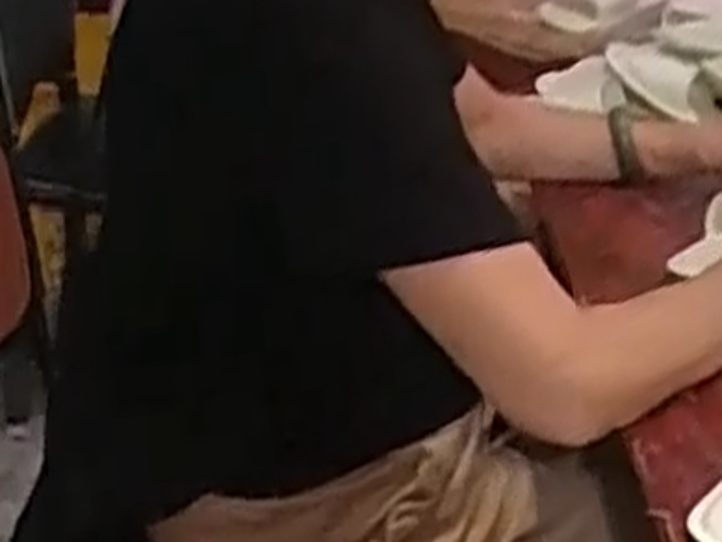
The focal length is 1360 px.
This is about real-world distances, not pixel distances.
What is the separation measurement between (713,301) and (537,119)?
16.22 inches

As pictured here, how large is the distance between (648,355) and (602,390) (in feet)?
0.116

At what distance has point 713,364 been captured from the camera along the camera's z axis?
854mm

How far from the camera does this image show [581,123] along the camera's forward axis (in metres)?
1.212

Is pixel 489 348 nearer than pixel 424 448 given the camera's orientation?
Yes

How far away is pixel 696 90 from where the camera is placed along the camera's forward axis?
145.9 cm

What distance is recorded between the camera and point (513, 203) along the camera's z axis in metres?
1.202

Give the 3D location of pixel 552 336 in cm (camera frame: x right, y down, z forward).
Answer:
(11.0, 3.8, 77.6)

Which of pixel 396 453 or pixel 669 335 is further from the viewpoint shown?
pixel 396 453

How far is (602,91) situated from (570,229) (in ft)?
1.367

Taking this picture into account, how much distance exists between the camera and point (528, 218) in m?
1.203

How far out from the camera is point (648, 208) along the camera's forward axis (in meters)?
1.090

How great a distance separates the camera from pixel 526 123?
121.6 cm

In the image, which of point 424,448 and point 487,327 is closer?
point 487,327

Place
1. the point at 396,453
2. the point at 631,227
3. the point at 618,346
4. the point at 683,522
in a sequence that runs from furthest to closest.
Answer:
the point at 631,227, the point at 396,453, the point at 618,346, the point at 683,522

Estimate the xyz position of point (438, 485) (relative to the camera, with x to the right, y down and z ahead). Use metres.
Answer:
(0.057, 0.156, 0.982)

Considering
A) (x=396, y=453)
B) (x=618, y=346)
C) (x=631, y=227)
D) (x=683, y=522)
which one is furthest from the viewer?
(x=631, y=227)

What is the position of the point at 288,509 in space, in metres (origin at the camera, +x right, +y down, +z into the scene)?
(-0.051, 0.169, 0.964)

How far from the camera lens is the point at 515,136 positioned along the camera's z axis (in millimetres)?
1224

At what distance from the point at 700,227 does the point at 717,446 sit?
12.83 inches

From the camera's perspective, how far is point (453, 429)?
1005 millimetres

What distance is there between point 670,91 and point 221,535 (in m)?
0.759

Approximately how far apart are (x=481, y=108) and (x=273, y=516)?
0.447 m
